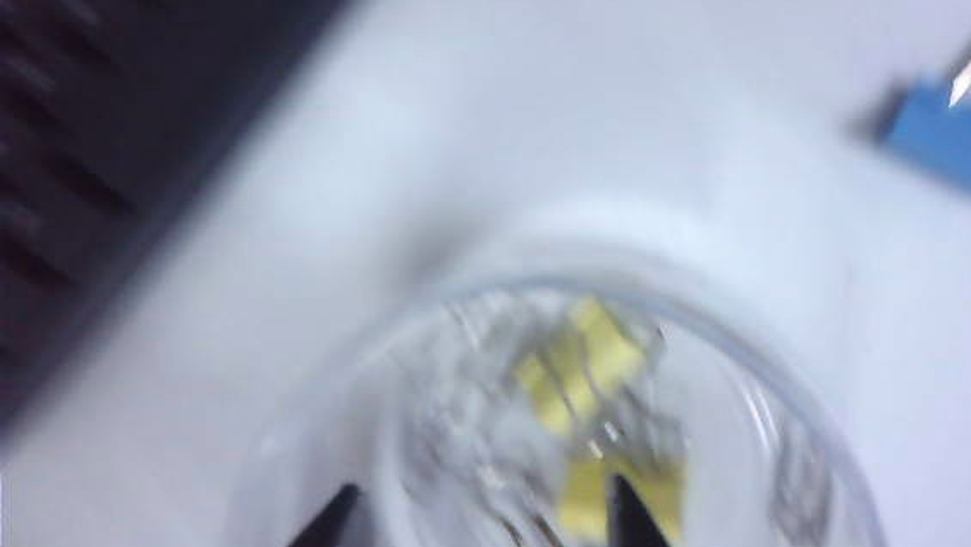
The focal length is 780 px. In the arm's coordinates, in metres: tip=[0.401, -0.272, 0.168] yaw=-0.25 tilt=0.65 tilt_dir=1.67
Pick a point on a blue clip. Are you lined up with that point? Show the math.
Blue clip: at (952, 135)
Where the gripper would land if lowered vertically: (616, 396)
Error right in the image ≈ 0.068 m
Error up in the image ≈ 0.057 m
Image right, in the arm's axes = (cos(yaw), sin(yaw)) = (cos(-0.25), sin(-0.25)) = (0.969, -0.247)
Image up, in the arm's axes = (-sin(yaw), cos(yaw)) = (0.247, 0.969)
Move = error right · image right + error up · image up = 0.068 · (0.969, -0.247) + 0.057 · (0.247, 0.969) = (0.080, 0.038) m
Goal = tip + move = (0.401, -0.272) + (0.080, 0.038) = (0.481, -0.234) m
Distance to move = √(0.080² + 0.038²) = 0.089 m
Lined up (within 0.02 m)? 0.089 ≥ 0.02, so no
